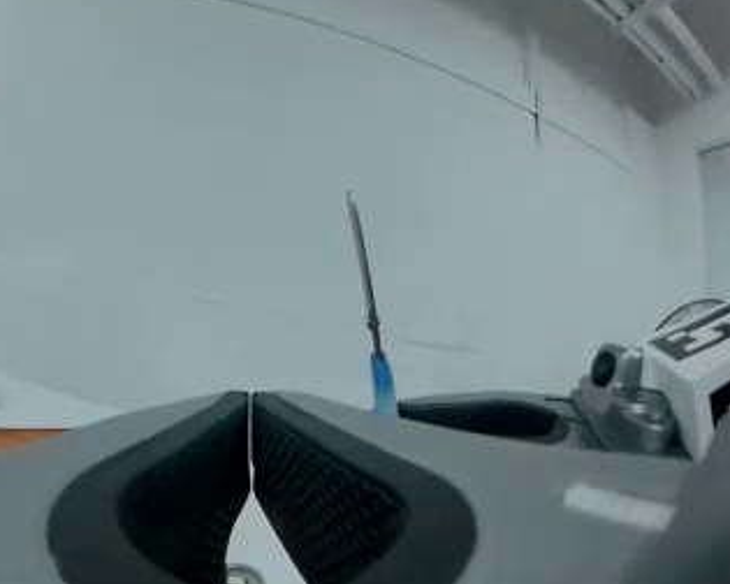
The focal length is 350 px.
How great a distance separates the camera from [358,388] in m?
1.195

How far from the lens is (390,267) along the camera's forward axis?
1.221m

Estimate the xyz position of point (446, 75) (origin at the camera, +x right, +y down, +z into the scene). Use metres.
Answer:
(0.381, -0.863, 1.316)

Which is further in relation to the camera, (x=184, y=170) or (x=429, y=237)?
(x=429, y=237)

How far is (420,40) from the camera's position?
1.267 m

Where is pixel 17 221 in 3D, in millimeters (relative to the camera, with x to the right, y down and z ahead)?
(-1028, -174, 699)

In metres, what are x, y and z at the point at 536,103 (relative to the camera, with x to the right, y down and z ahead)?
(0.870, -0.848, 1.549)

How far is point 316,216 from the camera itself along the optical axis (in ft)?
3.617

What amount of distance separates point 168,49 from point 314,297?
982mm

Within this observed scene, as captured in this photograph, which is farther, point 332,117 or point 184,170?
point 332,117

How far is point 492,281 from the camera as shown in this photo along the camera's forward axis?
4.642 feet

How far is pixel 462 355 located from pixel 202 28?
59.65 inches

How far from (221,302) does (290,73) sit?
2.692ft

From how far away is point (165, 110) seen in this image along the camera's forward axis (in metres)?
0.873

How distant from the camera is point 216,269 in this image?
97.9 centimetres

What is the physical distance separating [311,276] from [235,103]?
627 millimetres

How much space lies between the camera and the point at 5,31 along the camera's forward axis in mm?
574

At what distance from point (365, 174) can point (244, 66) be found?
565mm

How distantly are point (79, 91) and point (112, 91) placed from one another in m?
0.116

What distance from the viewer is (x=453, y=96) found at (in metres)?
1.327
